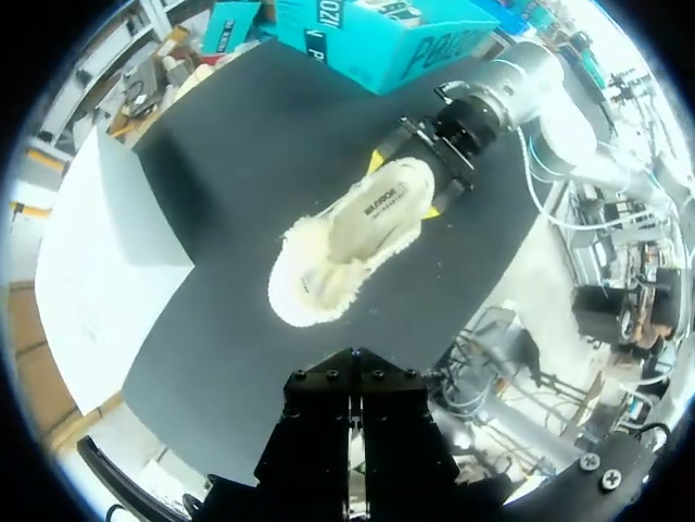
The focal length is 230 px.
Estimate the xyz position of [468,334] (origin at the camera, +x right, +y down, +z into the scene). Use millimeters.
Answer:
(572, 331, 1015)

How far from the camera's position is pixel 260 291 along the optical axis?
0.943 ft

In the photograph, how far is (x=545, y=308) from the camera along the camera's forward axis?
4.115 ft

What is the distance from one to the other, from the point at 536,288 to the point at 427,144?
1559mm

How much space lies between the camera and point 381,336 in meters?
0.310

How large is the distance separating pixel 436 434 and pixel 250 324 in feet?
0.938

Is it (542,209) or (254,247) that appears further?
(542,209)

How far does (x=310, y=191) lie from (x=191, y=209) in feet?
0.606

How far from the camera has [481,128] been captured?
20.1cm

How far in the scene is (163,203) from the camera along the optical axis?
262 millimetres

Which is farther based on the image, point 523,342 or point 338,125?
point 523,342

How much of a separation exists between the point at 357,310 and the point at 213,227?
236 millimetres

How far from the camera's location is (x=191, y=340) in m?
0.269

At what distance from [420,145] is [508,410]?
1.021 m

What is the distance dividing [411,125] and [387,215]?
0.425 ft

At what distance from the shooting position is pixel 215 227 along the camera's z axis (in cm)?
27.8

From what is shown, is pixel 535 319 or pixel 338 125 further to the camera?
pixel 535 319

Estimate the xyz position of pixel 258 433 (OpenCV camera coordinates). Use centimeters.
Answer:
(-15.7, 27.3, 28.2)

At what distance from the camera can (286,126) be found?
29.1 centimetres

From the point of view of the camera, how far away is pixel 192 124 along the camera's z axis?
266 mm

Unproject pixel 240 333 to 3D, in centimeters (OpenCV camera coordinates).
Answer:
(-15.8, 9.1, 28.3)

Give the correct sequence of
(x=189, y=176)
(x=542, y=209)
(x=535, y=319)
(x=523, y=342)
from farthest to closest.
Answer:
(x=535, y=319) → (x=523, y=342) → (x=542, y=209) → (x=189, y=176)

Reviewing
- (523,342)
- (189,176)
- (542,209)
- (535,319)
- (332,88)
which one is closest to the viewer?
(189,176)
